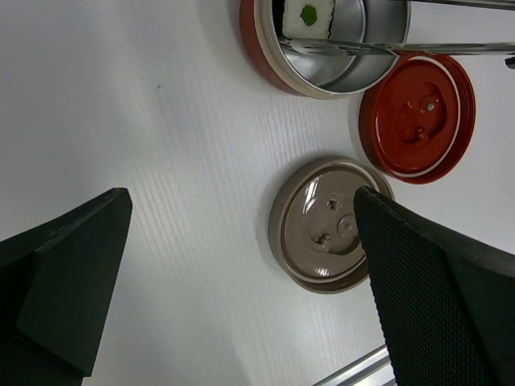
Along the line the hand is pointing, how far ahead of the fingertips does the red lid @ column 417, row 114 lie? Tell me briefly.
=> 16.8 centimetres ahead.
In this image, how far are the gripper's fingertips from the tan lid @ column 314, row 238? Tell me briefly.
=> It's 19.9 centimetres.
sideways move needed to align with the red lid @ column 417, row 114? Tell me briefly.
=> From here, 16.1 centimetres right.
